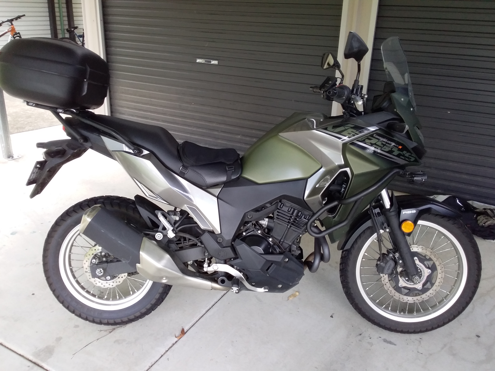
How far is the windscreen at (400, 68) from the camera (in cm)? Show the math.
Edge pixels: (399, 39), (413, 107)
Actual size ~ 31.8 cm
Size in pixels = sqrt((413 - 399)**2 + (107 - 39)**2) = 69 px
Focal length ~ 440 px
Distance from the camera = focal length * actual size / size in pixels = 440 * 31.8 / 69 = 202.8 cm
